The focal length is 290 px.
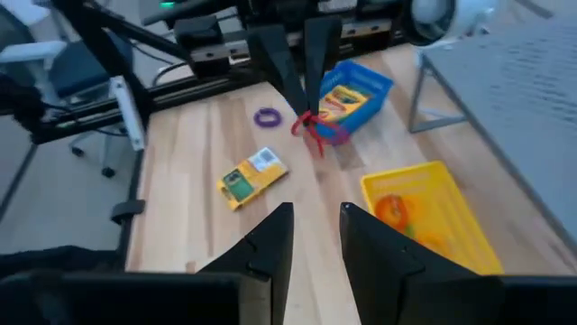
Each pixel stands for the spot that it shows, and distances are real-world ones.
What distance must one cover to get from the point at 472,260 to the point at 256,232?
351 mm

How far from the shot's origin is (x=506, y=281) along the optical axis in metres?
0.034

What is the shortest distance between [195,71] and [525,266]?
431 mm

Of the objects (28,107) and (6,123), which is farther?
(6,123)

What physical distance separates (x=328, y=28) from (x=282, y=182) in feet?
0.999

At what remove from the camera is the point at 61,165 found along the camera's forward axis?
1.880m

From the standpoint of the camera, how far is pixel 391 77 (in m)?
0.592

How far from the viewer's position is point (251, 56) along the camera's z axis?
0.231 metres

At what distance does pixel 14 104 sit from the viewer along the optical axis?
1.955 ft

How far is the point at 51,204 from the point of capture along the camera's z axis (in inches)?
66.57

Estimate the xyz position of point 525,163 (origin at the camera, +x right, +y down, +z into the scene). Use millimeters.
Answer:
(217, 0, 266)

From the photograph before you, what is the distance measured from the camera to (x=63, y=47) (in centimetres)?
122.6

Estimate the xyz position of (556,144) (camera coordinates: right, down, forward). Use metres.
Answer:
(0.250, -0.018, 0.270)

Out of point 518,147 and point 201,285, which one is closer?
point 201,285

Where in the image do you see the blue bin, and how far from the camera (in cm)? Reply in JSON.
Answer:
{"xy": [381, 80], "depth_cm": 51.4}

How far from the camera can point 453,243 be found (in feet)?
1.207

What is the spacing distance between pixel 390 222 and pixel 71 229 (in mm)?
1767

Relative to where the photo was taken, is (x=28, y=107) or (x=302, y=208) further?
(x=28, y=107)
